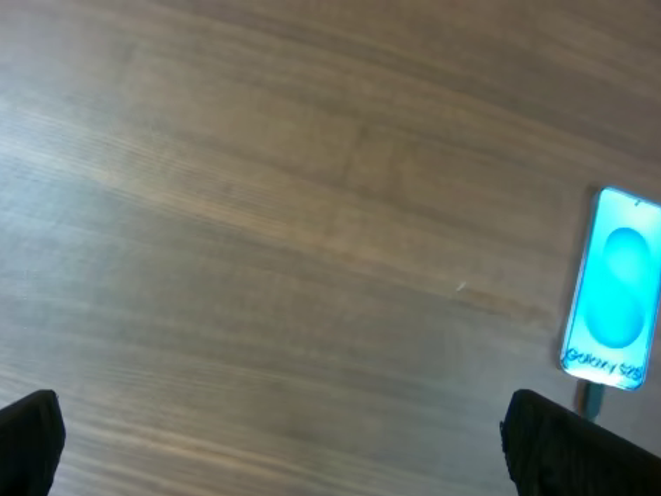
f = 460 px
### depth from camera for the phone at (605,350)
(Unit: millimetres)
It's roughly 342mm from the lens.

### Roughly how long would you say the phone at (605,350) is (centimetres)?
I'd put the phone at (605,350) at 14.9cm.

